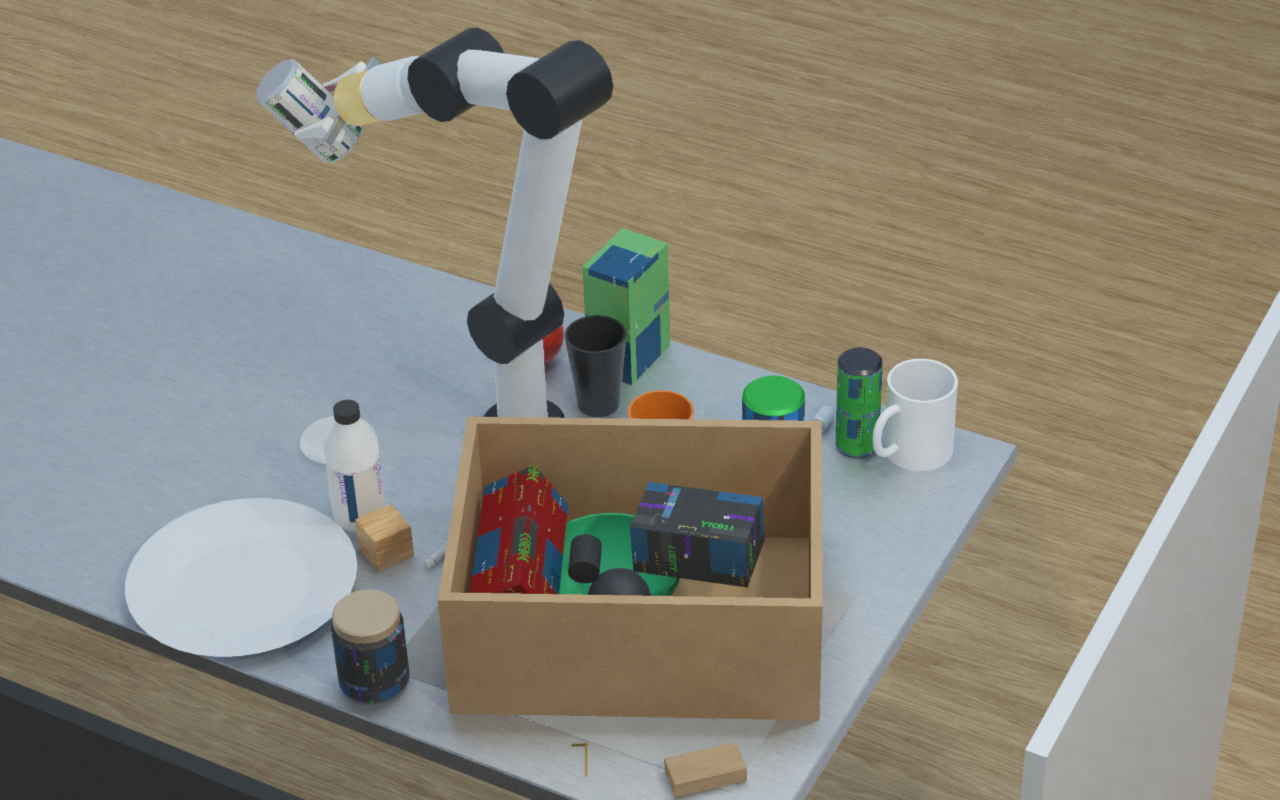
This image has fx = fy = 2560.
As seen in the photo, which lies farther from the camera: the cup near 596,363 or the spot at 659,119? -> The spot at 659,119 is deeper.
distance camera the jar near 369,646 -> Somewhere near 2.73 m.
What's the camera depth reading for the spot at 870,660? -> 2.82 m from the camera.
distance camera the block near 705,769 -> The camera is 2.67 m from the block near 705,769.
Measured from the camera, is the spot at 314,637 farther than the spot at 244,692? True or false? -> False.
